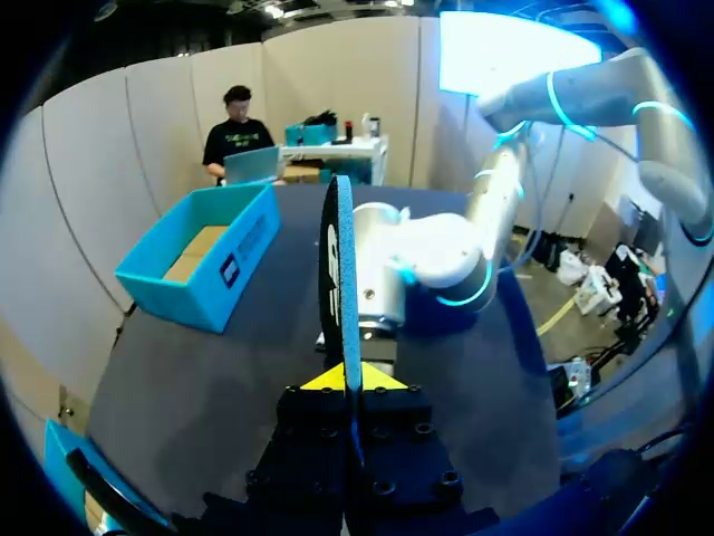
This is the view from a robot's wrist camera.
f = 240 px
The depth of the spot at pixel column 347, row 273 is 0.097m.
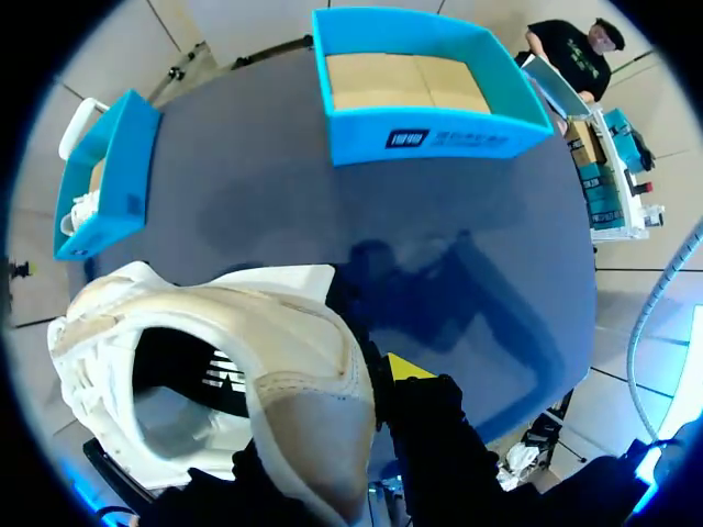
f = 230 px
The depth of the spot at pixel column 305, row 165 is 0.338m.
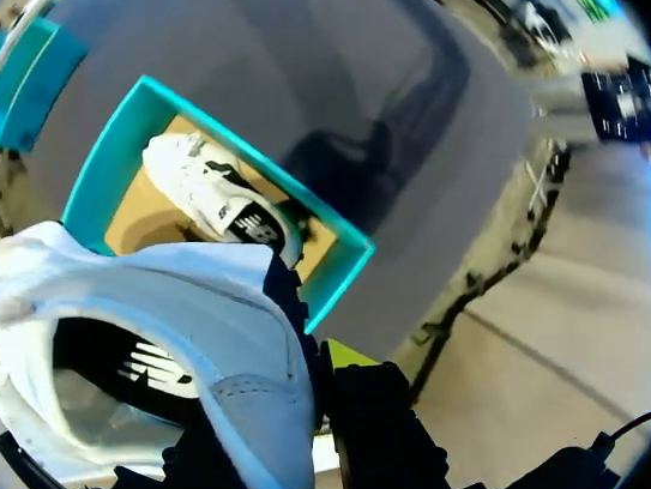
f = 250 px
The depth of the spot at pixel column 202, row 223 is 0.293m.
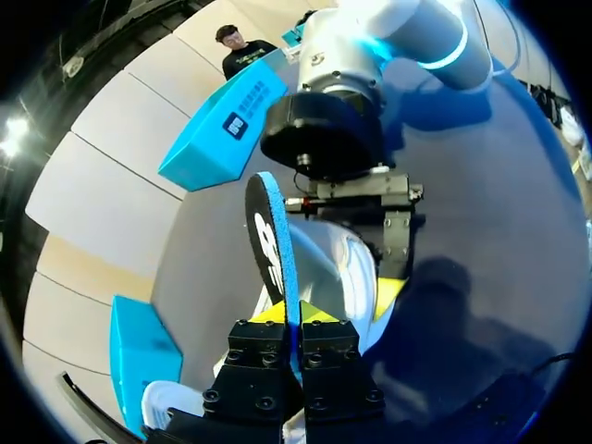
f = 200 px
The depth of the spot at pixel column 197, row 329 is 0.299m.
